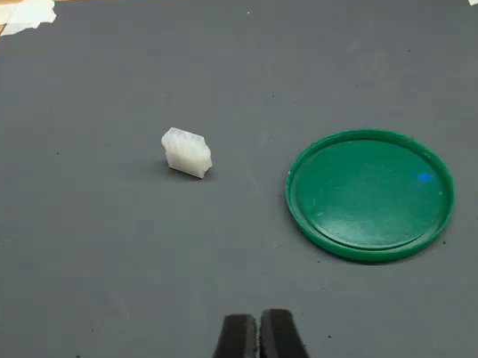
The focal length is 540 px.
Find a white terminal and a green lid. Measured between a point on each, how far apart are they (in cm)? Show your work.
White terminal: at (188, 152), depth ≈ 30.4 cm
Green lid: at (369, 192), depth ≈ 28.6 cm
Gap in the image plane ≈ 10.0 cm
Depth gap = 30.4 − 28.6 = 1.8 cm
Distance = √(gap in the image plane² + depth gap²) = √(10.0² + 1.8²) = 10.2 cm
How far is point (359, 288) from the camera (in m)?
0.255
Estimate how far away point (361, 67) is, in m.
0.356
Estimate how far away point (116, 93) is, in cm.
37.6
